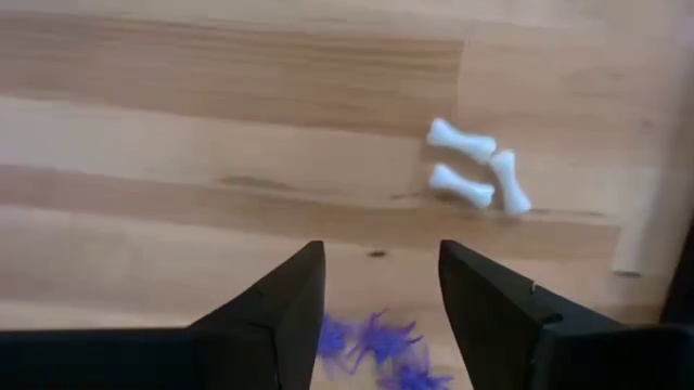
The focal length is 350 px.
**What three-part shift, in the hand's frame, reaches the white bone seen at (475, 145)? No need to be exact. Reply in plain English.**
Relative to the gripper's fingertips, the white bone seen at (475, 145) is positioned 37 mm right, 26 mm up and 38 mm forward.

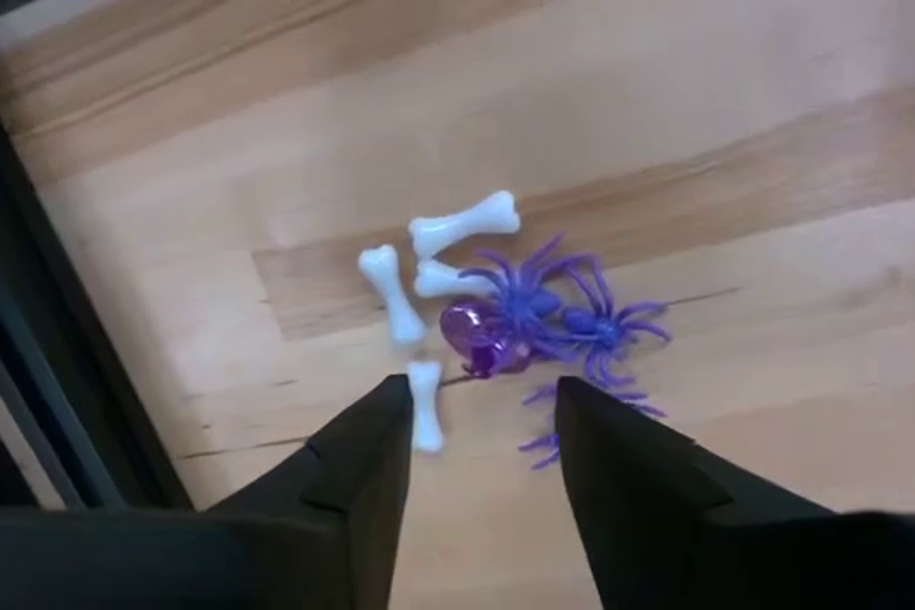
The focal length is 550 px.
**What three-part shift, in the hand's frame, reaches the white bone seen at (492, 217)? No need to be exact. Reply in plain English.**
Relative to the gripper's fingertips, the white bone seen at (492, 217) is positioned 1 mm right, 33 mm up and 25 mm forward.

